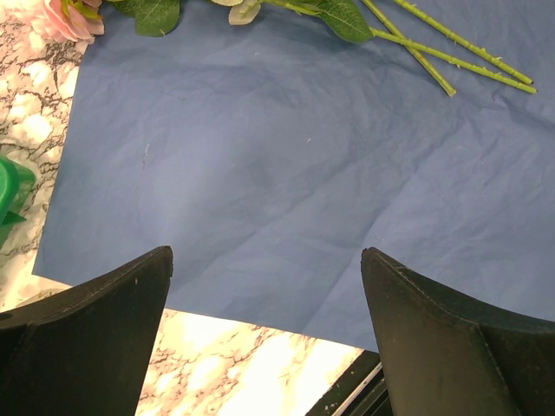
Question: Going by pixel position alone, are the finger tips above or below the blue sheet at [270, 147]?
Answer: below

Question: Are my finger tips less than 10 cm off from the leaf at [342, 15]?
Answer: no

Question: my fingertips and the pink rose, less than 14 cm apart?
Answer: no

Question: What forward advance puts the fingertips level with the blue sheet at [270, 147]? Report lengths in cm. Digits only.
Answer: 15.6

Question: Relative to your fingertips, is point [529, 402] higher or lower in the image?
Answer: lower

